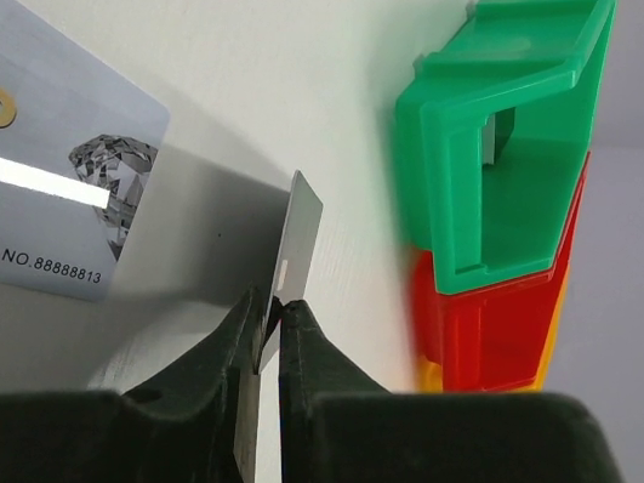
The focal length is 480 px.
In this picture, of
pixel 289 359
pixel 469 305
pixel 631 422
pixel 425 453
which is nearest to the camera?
pixel 425 453

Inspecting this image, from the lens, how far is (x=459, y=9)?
302 mm

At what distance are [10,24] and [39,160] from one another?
1.05 inches

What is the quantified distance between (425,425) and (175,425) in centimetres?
2.6

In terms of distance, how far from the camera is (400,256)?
295 mm

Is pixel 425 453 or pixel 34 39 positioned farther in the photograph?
pixel 34 39

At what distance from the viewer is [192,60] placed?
0.428ft

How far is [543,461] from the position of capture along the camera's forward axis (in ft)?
0.101

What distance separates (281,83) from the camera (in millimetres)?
166

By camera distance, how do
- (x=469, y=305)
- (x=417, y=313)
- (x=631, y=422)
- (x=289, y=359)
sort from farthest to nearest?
(x=631, y=422), (x=417, y=313), (x=469, y=305), (x=289, y=359)

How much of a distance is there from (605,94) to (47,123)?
749mm

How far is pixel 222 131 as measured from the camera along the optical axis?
0.478 ft

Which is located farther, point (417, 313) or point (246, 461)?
point (417, 313)

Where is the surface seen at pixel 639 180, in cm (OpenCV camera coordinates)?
(53.4, -10.3, 82.0)

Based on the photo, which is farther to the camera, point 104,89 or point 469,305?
point 469,305

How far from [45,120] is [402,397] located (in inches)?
3.91

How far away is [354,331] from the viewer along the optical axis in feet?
0.847

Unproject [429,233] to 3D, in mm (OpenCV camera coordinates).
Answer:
(63, -5, 282)

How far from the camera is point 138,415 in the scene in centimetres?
3.8

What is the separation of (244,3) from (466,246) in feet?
0.579

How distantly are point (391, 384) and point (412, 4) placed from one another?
23.3 cm

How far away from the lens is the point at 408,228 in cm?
29.7

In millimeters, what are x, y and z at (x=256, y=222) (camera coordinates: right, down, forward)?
(-23, -7, 168)
